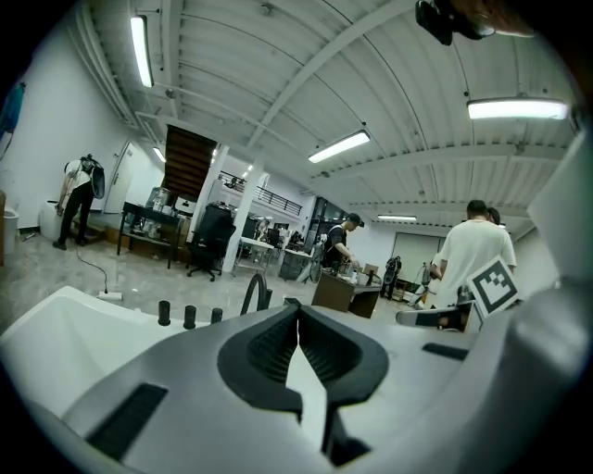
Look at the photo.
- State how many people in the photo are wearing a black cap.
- One person is wearing a black cap.
- Which has the larger depth value, the spot at (261, 284) or the spot at (216, 303)?
- The spot at (216, 303).
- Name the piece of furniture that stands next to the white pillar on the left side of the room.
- A black office chair
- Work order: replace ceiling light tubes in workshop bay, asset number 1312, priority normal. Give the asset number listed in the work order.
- Asset number 1312
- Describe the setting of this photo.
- It is a large indoor workshop or lab with a white ceiling and a shiny floor.
